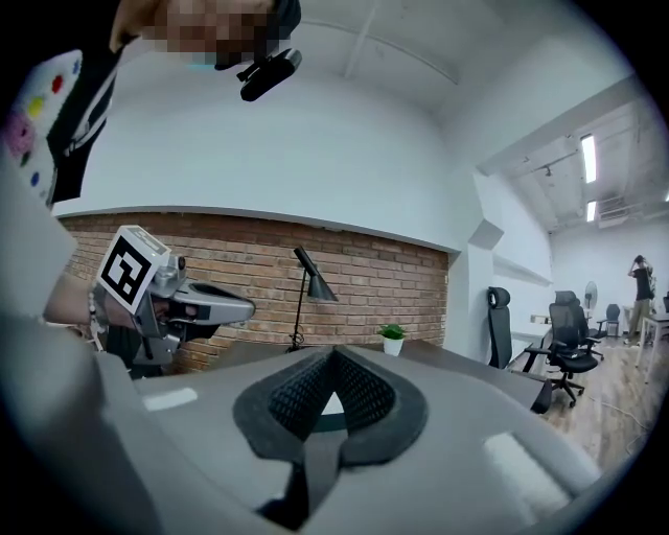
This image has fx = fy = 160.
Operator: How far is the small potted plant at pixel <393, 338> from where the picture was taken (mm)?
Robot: About 762 mm from the camera.
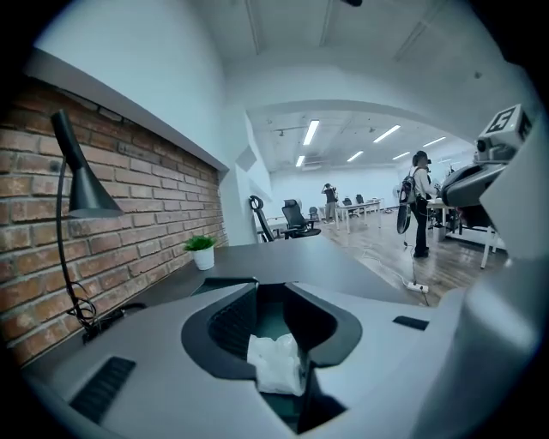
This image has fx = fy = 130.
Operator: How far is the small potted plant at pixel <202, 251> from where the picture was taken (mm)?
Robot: About 522 mm from the camera.
